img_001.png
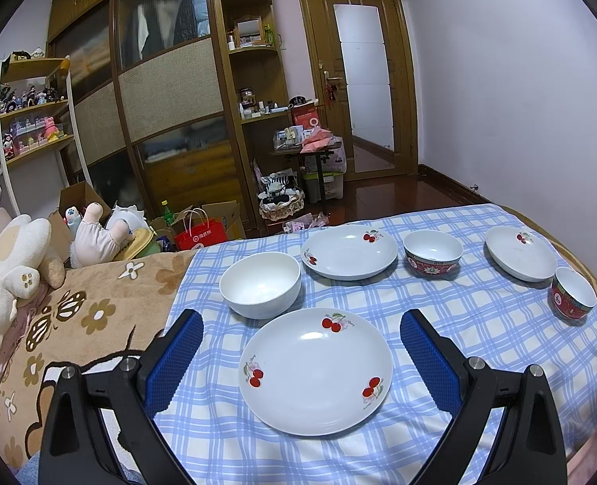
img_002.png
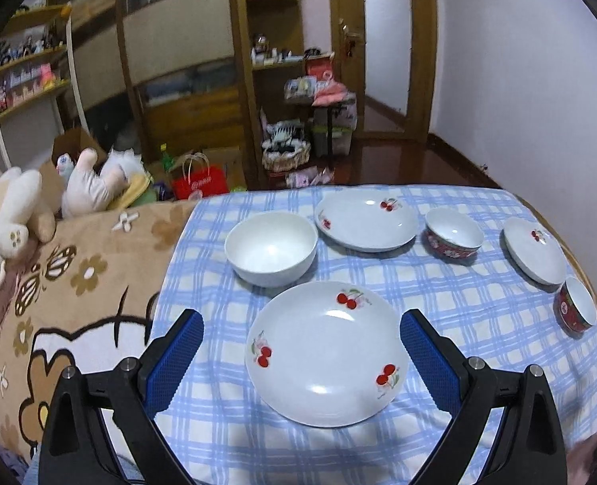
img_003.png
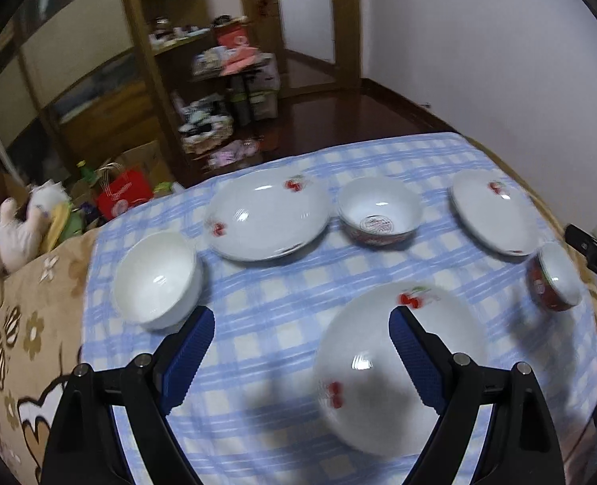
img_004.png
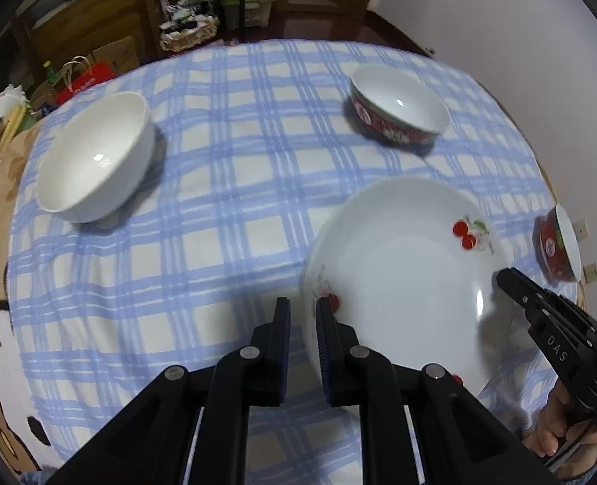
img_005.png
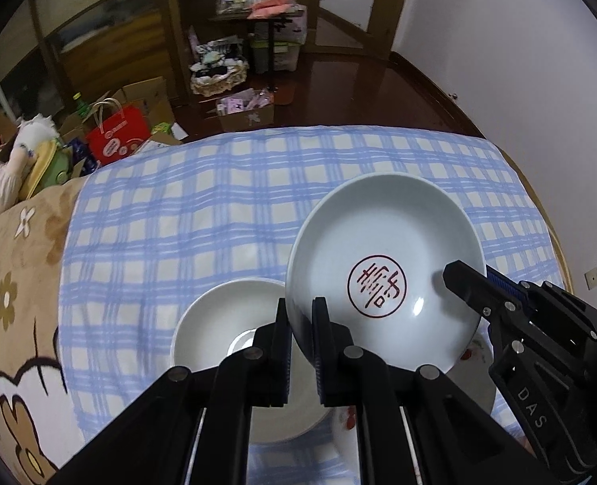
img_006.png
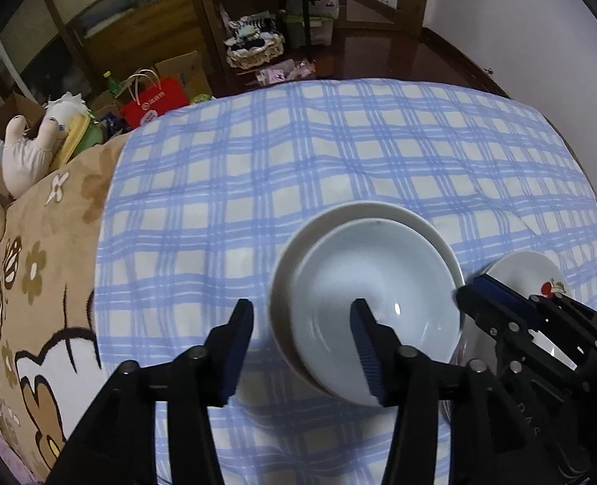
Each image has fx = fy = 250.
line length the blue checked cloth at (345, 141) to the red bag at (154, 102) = 0.76 m
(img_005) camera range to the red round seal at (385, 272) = 0.15 m
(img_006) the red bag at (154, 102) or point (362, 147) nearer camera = point (362, 147)
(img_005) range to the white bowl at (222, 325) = 0.20 m
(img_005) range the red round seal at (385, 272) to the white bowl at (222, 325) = 0.15 m
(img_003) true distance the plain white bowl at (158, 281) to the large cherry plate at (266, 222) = 0.18 m
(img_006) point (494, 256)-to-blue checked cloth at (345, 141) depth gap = 0.07 m
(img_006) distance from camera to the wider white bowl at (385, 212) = 0.16 m
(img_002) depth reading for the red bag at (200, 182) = 0.97 m
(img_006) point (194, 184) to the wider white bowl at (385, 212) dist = 0.20 m
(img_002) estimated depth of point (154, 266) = 0.39 m
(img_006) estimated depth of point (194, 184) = 0.25 m
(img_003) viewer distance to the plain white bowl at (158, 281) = 0.31 m
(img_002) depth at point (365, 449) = 0.18 m
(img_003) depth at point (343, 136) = 1.31 m
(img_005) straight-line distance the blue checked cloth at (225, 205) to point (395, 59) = 2.09 m
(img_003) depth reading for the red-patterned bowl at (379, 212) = 0.34 m
